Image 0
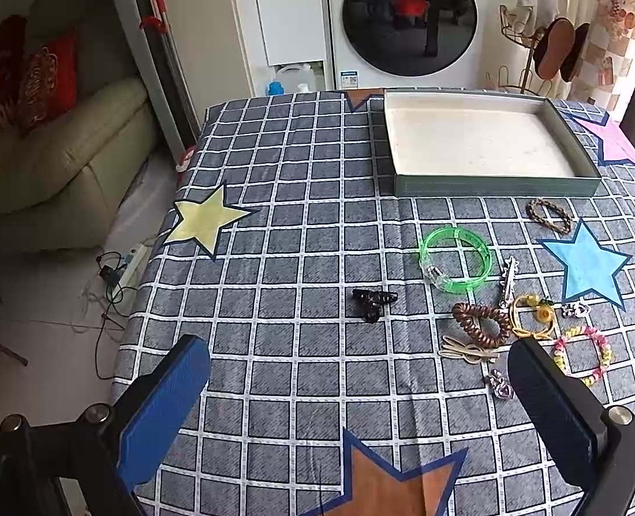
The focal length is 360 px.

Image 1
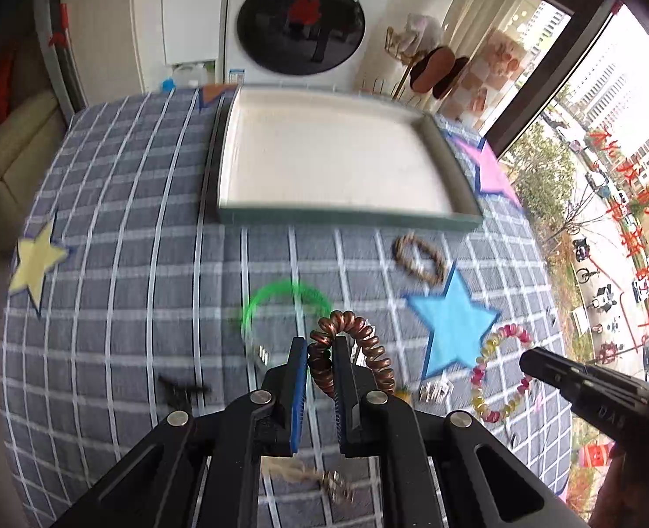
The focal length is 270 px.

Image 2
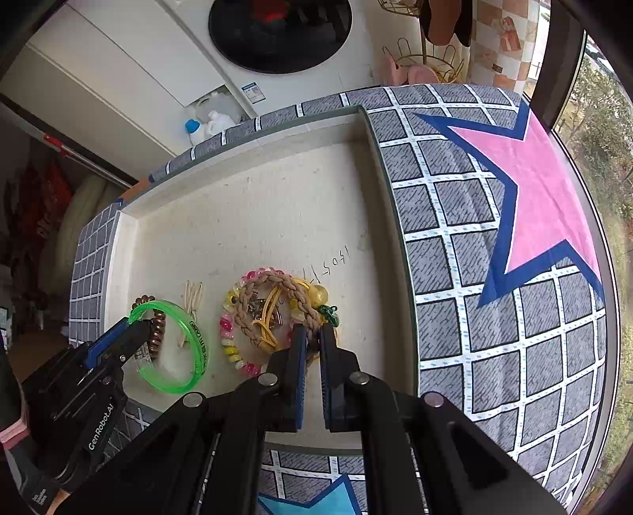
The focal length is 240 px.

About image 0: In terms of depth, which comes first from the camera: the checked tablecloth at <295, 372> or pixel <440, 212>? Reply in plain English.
The checked tablecloth at <295, 372> is closer.
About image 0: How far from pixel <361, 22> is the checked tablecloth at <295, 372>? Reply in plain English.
Just about 1232 mm.
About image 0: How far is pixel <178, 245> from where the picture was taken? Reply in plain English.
Approximately 421 mm.
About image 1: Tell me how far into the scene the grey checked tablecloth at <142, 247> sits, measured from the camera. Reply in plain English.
The grey checked tablecloth at <142, 247> sits about 211 mm away.
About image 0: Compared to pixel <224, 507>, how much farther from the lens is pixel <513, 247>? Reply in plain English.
I'd say 111 mm.
